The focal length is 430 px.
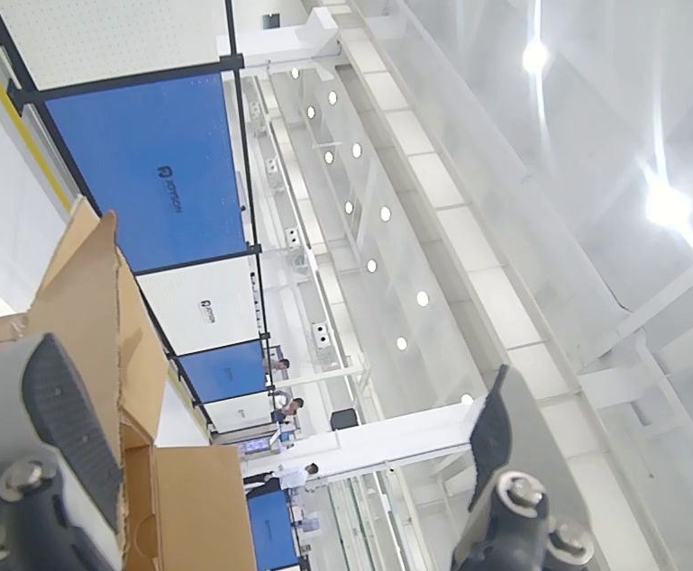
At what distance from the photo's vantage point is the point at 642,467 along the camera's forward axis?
4585mm

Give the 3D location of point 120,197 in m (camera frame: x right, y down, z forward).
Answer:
(-1.463, -0.586, 2.709)

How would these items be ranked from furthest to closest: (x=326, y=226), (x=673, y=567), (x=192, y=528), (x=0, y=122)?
(x=326, y=226) > (x=673, y=567) > (x=0, y=122) > (x=192, y=528)

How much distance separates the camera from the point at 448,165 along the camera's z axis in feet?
21.663

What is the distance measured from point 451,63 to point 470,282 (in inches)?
119.36

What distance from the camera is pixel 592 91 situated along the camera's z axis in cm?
482.1

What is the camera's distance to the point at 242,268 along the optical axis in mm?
3539

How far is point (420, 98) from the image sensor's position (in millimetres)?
6974

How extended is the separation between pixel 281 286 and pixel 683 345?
518.4 centimetres

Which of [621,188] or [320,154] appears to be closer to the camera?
[621,188]

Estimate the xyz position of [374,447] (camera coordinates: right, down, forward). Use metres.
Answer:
(0.398, 2.182, 5.713)

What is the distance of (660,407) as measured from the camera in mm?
4464

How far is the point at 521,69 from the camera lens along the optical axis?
18.248 ft

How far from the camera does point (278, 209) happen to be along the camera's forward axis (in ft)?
24.736

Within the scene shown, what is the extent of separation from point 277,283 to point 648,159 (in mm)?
4958

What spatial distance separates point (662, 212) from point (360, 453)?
4.168 metres

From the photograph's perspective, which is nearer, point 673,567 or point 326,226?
point 673,567

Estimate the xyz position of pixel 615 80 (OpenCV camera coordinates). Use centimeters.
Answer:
(252.8, -192.8, 459.1)

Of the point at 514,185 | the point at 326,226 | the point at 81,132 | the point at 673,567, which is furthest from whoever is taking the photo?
the point at 326,226

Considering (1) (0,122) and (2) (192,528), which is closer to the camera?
(2) (192,528)

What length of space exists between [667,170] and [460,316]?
8.732 feet

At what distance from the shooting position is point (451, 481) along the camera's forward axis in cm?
664.4

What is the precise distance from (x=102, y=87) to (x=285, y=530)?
231.32 inches
